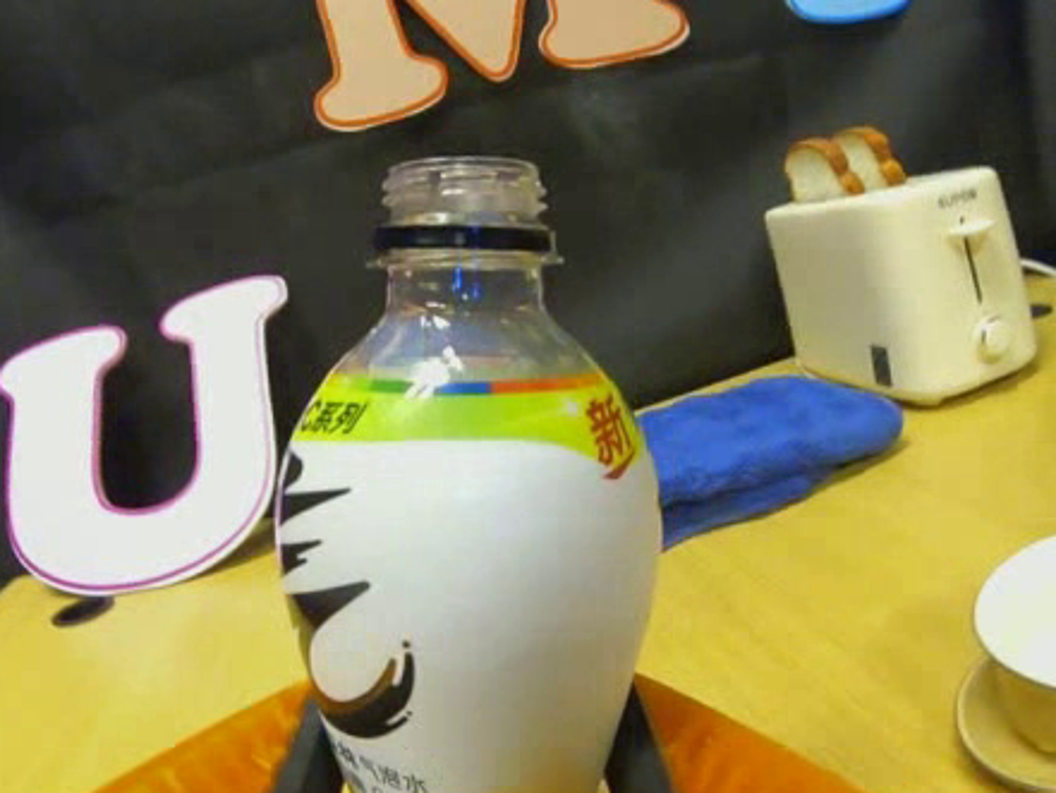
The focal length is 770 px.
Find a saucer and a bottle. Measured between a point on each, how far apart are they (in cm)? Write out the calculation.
Saucer: pixel (1018, 760), depth ≈ 13.2 cm
Bottle: pixel (465, 480), depth ≈ 9.3 cm
Difference across the image ≈ 17.0 cm
Depth difference = 13.2 - 9.3 = 3.9 cm
Total distance = sqrt(difference across the image^2 + depth difference^2) = sqrt(17.0^2 + 3.9^2) = 17.4 cm
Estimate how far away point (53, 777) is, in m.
0.261
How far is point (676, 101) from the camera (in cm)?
66.4
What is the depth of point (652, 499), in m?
0.107
